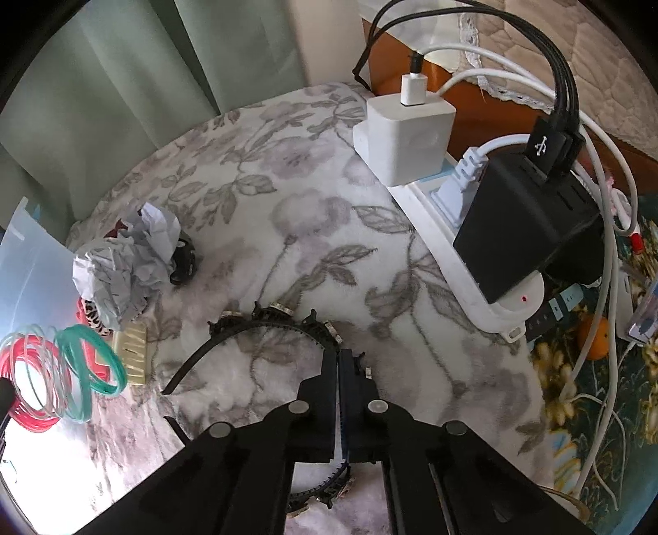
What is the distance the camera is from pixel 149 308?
0.589ft

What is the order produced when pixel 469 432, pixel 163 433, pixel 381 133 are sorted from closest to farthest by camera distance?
pixel 469 432, pixel 381 133, pixel 163 433

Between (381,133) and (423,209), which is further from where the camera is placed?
(423,209)

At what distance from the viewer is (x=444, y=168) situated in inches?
5.65

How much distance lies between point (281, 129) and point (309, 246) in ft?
0.558

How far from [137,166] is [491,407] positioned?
521 millimetres

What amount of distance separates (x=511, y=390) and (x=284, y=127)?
31.5 cm

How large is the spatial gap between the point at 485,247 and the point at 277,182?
17.4cm

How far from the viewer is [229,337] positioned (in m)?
0.155

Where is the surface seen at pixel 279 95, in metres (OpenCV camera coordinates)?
(-0.078, -0.277, 0.278)

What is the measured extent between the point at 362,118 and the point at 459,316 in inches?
8.55

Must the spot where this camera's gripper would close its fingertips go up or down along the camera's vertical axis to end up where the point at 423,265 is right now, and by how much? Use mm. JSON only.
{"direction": "up", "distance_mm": 51}

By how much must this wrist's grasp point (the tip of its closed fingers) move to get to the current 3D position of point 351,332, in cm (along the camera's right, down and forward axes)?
(0.9, -1.2, 1.3)

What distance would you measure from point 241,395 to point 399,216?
0.157 m

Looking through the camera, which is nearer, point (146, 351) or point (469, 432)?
point (469, 432)

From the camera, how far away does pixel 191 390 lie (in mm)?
145

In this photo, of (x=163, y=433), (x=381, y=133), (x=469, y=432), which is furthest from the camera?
(x=163, y=433)

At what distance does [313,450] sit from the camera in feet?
0.210

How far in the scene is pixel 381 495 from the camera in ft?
0.336

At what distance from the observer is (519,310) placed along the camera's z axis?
107 millimetres

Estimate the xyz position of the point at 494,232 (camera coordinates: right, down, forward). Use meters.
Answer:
(0.062, -0.022, 0.082)

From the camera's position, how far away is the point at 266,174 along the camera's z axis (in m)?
0.209

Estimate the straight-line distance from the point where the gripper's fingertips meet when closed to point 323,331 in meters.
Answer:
0.018

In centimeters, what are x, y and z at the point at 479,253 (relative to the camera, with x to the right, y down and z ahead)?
(6.5, -1.6, 9.8)

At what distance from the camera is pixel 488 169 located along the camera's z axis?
68 millimetres

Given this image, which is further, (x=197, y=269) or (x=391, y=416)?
(x=197, y=269)

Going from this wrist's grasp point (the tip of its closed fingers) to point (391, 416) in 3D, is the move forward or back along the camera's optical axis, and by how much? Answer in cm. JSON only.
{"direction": "back", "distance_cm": 5.6}
